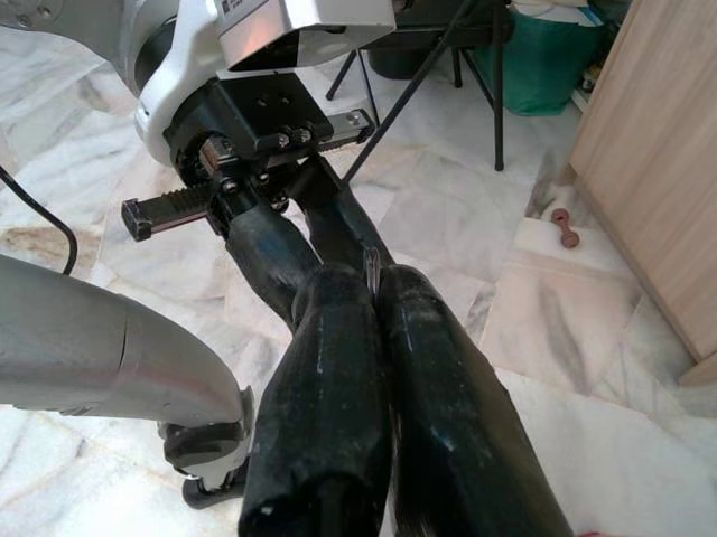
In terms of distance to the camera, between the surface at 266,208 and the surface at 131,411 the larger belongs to the surface at 131,411.
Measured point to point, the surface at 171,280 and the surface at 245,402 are 0.649 m apart.
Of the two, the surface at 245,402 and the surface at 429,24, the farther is the surface at 429,24.
